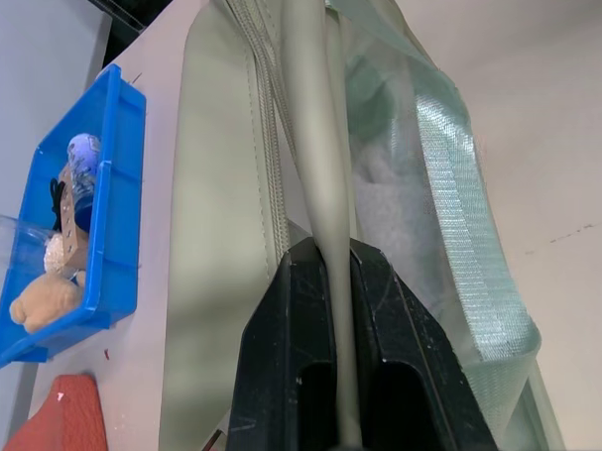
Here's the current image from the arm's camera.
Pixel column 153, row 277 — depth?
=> Approx. 41.7 centimeters
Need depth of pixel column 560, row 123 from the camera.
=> Approx. 21.9 centimeters
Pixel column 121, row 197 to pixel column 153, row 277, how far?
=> Approx. 10.4 centimeters
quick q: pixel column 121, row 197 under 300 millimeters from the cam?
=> No
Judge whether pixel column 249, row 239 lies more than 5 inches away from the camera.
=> No
